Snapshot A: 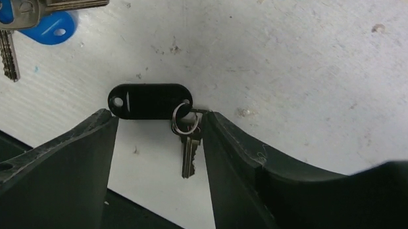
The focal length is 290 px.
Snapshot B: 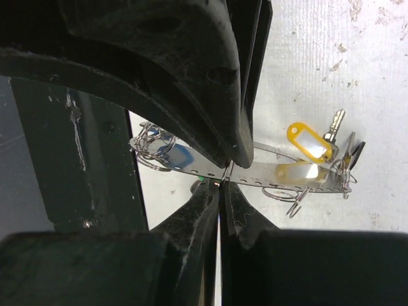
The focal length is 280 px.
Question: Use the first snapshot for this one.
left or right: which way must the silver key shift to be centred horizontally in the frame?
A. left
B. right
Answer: B

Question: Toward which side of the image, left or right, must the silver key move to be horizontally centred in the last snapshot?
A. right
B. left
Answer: B

